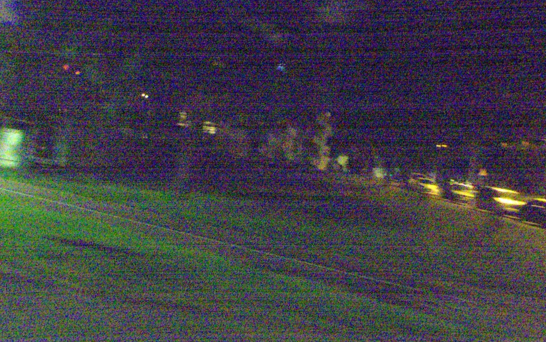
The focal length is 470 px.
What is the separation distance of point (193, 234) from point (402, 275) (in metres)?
4.12

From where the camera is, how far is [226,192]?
20.8 m

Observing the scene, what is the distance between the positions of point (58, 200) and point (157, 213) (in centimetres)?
256

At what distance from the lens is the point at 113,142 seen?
1204 inches

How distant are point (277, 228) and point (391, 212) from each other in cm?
1008

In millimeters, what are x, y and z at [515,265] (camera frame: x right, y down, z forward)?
(5056, 1891, 10021)

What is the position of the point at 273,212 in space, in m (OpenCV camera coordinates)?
(0.01, 1.21, 14.26)

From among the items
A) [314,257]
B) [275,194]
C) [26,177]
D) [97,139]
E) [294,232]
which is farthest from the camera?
[97,139]

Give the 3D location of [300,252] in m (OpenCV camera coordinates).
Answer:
(0.54, 1.53, 9.27)

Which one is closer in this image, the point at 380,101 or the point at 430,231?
the point at 380,101

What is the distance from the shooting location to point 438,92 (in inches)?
387

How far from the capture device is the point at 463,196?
116 feet

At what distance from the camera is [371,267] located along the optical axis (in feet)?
28.9

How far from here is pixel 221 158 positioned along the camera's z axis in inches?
1630

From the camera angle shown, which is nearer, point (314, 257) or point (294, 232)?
point (314, 257)

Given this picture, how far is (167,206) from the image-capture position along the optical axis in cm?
1314

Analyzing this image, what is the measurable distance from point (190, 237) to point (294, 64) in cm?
445

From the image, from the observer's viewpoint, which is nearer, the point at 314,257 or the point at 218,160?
the point at 314,257

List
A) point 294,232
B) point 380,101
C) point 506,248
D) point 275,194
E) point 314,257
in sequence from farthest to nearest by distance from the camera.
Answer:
point 275,194
point 506,248
point 294,232
point 380,101
point 314,257

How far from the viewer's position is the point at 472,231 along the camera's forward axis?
15.2 meters

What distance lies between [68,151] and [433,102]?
23.2 meters

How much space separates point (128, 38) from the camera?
1248 centimetres

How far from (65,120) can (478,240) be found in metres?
22.6
